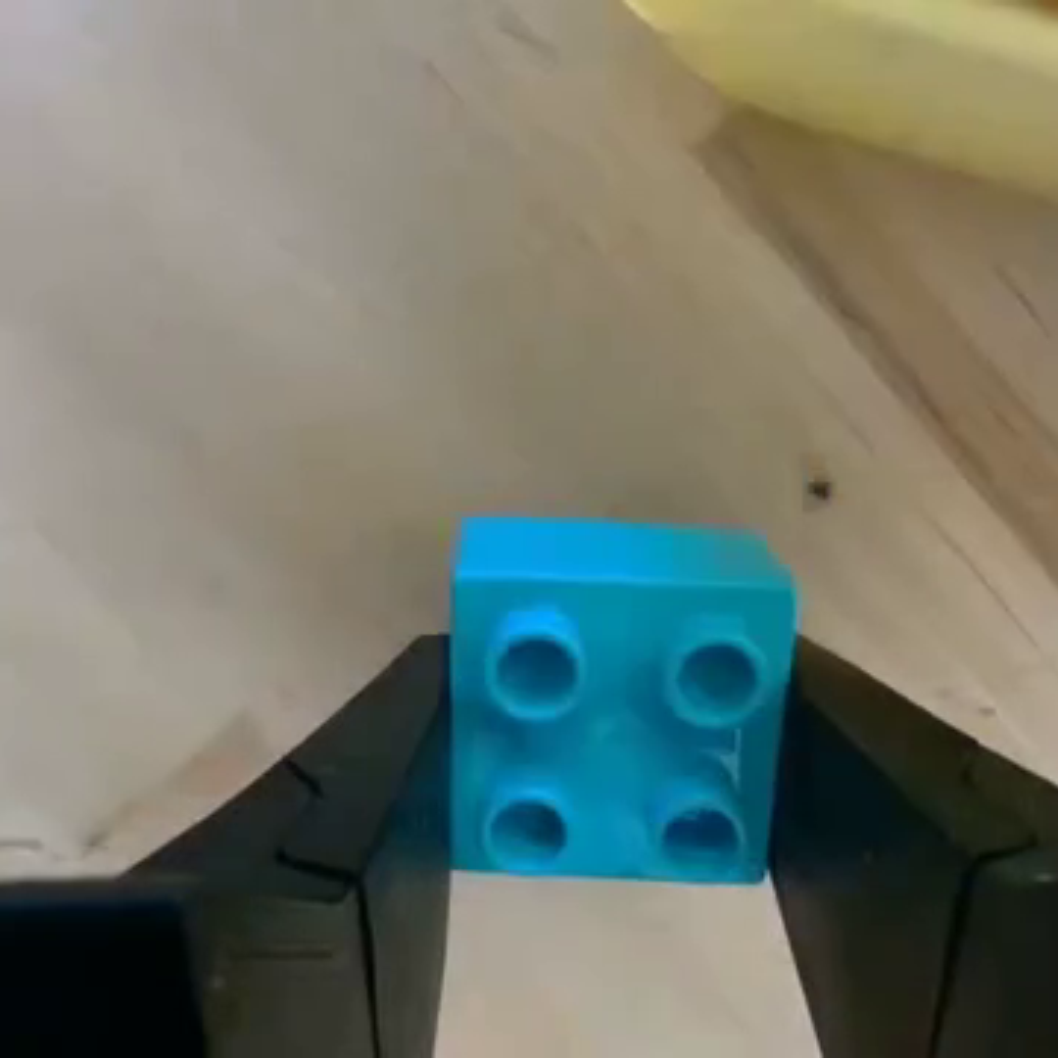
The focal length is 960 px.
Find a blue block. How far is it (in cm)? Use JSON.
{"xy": [621, 662], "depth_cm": 8.5}
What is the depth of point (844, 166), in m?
0.106
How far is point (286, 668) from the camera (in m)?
0.126
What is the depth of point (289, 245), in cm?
11.2
